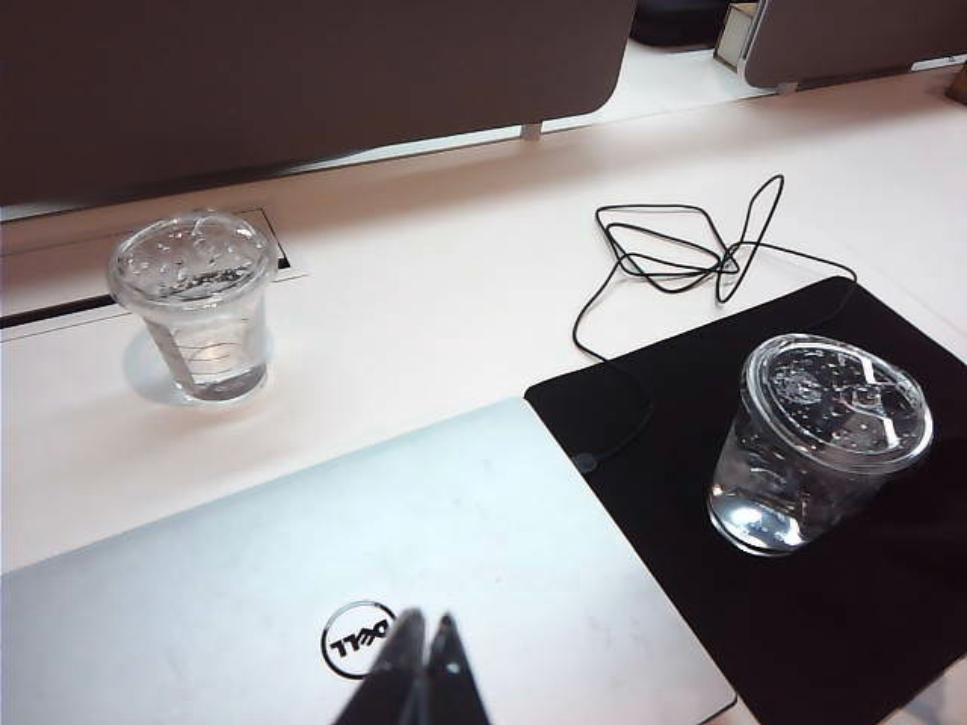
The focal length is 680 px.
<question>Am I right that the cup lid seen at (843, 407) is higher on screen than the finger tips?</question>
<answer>yes</answer>
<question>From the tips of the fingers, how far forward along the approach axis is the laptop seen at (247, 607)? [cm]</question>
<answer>19.1 centimetres</answer>
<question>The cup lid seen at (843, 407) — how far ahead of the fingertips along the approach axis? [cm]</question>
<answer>24.4 centimetres</answer>
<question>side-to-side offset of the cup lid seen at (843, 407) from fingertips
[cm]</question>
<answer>right: 19.0 centimetres</answer>
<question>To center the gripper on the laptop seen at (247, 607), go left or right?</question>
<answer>left</answer>
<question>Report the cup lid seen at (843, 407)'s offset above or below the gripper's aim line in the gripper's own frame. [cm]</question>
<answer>down: 11.6 centimetres</answer>
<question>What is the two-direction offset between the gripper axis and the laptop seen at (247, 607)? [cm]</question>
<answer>left: 12.4 centimetres and down: 21.0 centimetres</answer>
